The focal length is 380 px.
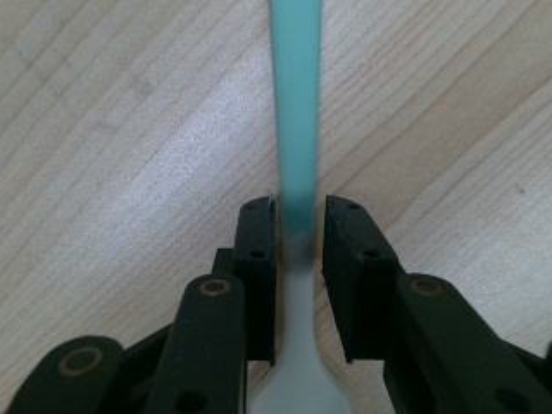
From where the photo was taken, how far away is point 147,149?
0.11 m

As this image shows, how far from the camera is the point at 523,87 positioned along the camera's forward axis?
0.11m

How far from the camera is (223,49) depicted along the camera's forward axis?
0.11 metres

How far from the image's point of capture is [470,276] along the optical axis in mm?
118

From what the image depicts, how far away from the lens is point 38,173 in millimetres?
114

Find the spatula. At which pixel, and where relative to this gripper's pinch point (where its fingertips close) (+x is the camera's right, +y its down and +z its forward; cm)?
(295, 88), offset (0.1, -4.1, -0.9)

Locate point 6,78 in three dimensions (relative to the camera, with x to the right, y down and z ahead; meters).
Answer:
(-0.082, -0.039, 0.110)

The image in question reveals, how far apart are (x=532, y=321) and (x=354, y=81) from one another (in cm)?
9.3

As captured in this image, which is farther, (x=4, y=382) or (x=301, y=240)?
(x=4, y=382)

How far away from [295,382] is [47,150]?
0.10 meters

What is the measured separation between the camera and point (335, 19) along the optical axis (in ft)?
0.36

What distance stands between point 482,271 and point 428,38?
0.07 meters

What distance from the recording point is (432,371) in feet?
0.18

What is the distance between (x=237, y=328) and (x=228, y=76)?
7.8 cm

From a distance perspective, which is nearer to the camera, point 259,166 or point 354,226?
point 354,226

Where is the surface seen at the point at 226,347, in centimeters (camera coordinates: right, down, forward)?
(-0.7, 2.1, 5.6)

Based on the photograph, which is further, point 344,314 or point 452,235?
point 452,235

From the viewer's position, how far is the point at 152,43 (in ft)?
0.36
